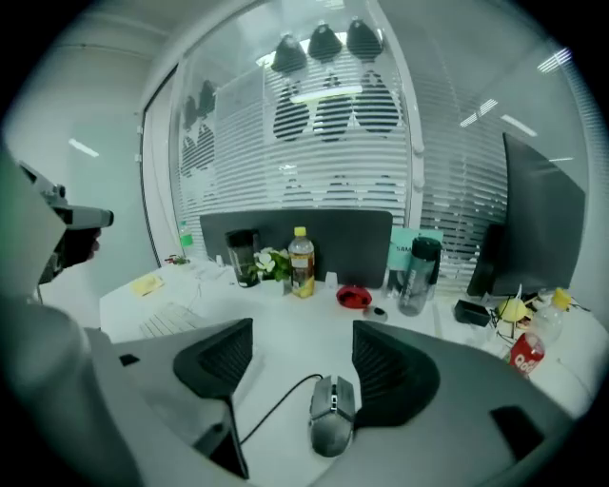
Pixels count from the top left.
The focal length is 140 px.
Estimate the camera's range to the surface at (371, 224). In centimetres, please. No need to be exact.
36 centimetres, roughly.
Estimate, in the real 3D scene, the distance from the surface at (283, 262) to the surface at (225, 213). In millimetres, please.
About 344 millimetres.
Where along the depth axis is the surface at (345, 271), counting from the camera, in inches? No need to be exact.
Its depth is about 17 inches.
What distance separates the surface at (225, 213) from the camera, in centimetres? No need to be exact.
53 centimetres or so.
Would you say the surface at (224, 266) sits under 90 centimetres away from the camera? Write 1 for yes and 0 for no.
1
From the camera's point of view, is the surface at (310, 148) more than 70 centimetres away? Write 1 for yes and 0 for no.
0
